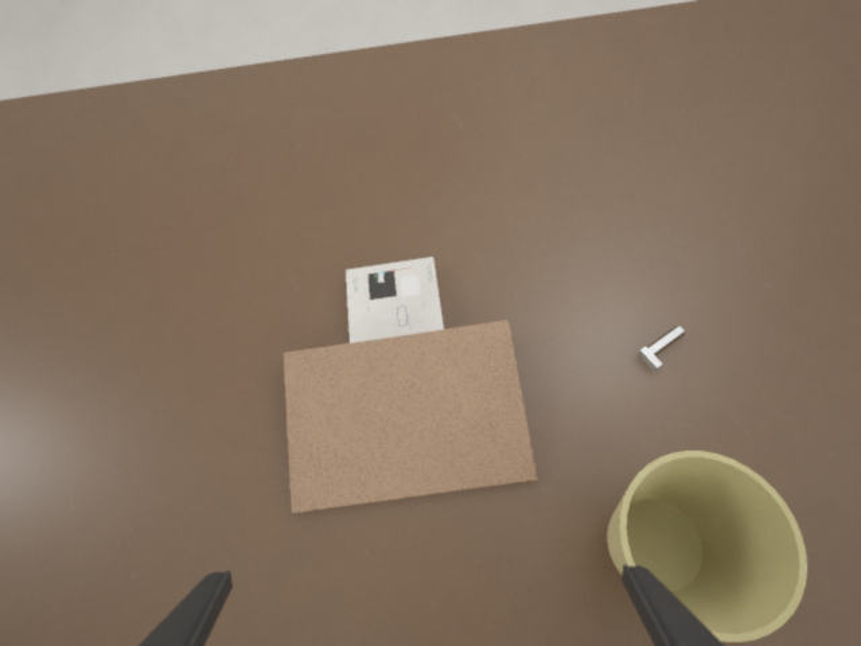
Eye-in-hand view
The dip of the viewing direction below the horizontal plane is 64 deg.
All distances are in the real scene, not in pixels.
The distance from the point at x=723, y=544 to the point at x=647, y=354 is 12.3 centimeters.
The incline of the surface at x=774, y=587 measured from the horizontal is 81 deg.
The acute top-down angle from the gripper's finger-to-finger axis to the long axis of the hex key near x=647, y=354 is 33 deg.
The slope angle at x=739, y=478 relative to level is 80 deg.
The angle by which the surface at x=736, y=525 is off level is 81 deg.
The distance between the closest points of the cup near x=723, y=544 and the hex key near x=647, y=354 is 8.1 centimeters.
